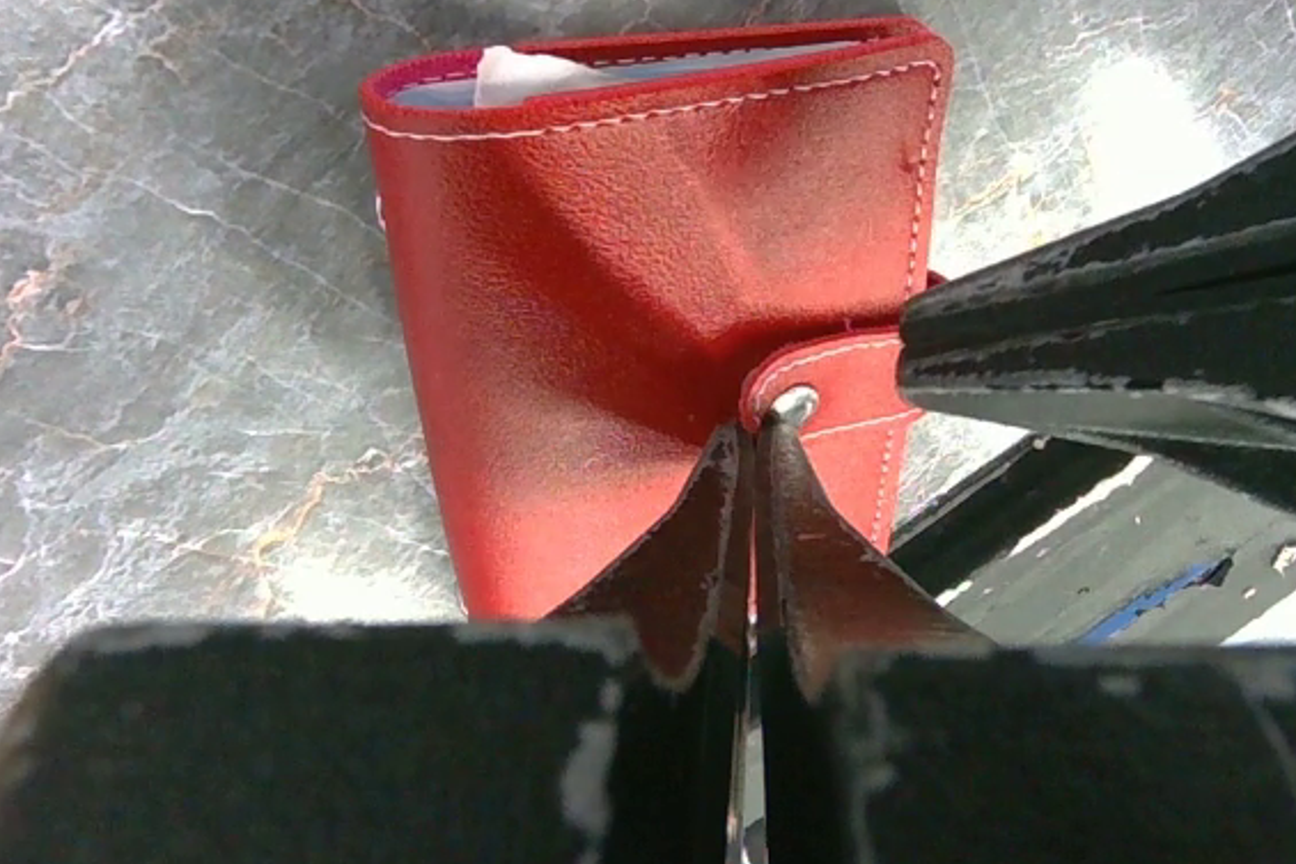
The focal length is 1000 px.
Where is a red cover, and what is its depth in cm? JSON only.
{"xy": [661, 230], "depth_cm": 12.6}
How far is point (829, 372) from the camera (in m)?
0.15
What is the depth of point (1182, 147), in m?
0.18
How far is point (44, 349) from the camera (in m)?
0.12
